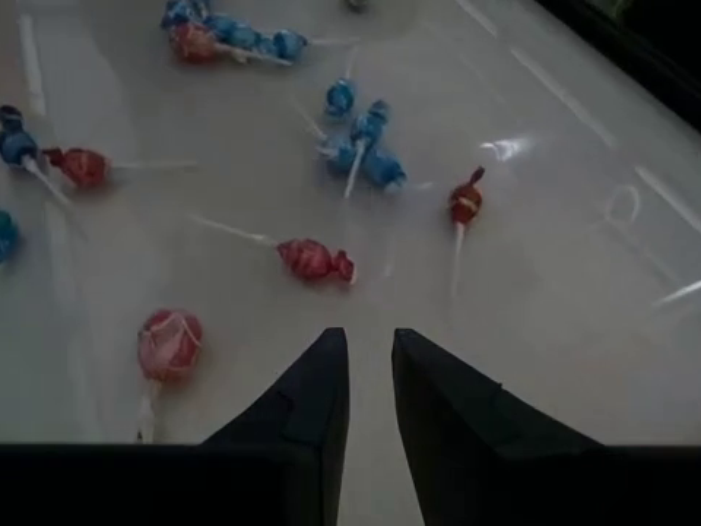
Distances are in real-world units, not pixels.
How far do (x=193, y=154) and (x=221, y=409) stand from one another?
0.539 feet

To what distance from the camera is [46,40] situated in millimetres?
342

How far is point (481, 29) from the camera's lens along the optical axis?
41.8 cm

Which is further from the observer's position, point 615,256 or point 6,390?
point 615,256

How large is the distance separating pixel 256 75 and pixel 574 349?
0.910 ft

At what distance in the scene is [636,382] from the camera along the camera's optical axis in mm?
238

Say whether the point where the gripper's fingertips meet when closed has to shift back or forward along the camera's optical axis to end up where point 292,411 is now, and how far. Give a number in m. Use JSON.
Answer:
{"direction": "back", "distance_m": 0.044}

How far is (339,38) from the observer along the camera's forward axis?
1.265 ft

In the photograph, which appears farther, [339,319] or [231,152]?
[231,152]

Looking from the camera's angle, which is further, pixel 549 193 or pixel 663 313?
pixel 549 193

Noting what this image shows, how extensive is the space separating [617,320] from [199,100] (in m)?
0.29

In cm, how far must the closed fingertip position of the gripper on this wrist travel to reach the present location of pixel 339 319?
13.0

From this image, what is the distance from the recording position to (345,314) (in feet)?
0.79

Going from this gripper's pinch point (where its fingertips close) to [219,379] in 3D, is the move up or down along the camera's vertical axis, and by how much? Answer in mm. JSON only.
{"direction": "down", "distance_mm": 34}

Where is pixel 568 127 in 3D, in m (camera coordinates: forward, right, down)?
(0.351, 0.157, -0.098)

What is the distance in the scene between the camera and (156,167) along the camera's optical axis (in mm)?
283

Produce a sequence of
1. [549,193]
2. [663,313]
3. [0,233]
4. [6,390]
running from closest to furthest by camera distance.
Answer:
[6,390], [0,233], [663,313], [549,193]

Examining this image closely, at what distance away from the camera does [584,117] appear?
1.180 feet

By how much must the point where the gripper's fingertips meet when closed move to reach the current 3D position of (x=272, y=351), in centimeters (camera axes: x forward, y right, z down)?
(11.5, -4.3, 2.3)

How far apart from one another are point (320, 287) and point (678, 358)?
7.35 inches

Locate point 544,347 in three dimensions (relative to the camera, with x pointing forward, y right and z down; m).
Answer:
(0.243, 0.097, 0.042)

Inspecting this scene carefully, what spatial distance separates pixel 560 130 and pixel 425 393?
0.32 m

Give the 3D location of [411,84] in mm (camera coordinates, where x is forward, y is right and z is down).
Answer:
(360, 45, -135)

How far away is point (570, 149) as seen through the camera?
336 mm

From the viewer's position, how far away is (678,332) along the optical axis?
0.26 metres

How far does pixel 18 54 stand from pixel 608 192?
0.42m

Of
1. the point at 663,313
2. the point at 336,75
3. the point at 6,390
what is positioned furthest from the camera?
the point at 336,75
